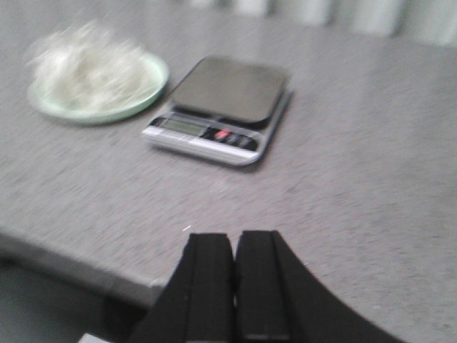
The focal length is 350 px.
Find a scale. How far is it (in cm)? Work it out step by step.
Location: (221, 114)
Edges: (170, 95), (277, 122)
Apparent size = √((277 − 170)² + (122 − 95)²) = 110 px
Actual size ≈ 14.2 cm
Depth = focal length × actual size / apparent size = 350 × 14.2 / 110 = 45.2 cm
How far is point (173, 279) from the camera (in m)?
0.088
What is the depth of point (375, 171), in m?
0.413
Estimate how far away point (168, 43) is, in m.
0.663
